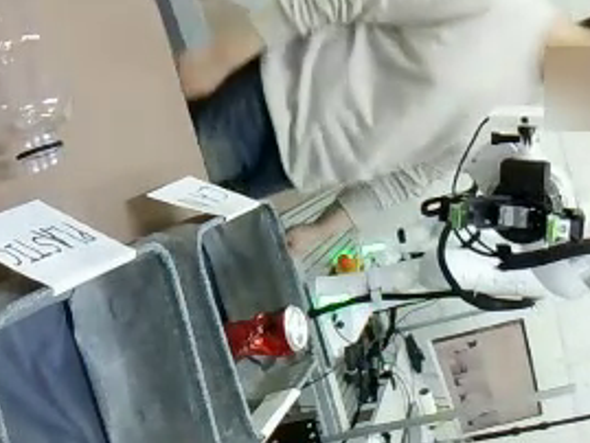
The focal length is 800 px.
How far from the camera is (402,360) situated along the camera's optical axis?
2844mm

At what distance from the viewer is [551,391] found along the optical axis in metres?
3.483

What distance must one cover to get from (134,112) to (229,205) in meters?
0.166

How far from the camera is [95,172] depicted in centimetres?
80.4

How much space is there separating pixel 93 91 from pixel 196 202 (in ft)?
0.553

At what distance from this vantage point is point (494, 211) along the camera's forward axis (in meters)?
0.877

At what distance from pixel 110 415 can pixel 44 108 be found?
277mm

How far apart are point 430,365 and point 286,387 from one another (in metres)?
2.114

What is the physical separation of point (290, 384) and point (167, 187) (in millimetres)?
276

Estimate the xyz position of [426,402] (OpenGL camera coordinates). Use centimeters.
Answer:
(51.8, -67.7, -298.3)

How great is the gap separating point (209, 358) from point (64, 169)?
0.229 m

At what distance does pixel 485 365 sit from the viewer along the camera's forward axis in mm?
2899

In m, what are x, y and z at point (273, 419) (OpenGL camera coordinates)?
(-0.021, -0.208, -0.820)

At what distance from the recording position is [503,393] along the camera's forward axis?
2.912 m

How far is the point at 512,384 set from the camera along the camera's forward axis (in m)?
2.899

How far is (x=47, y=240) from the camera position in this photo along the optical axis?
21.81 inches

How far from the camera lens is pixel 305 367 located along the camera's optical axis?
0.994 m

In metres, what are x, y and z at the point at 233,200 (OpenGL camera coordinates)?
(-0.070, 0.024, -0.914)
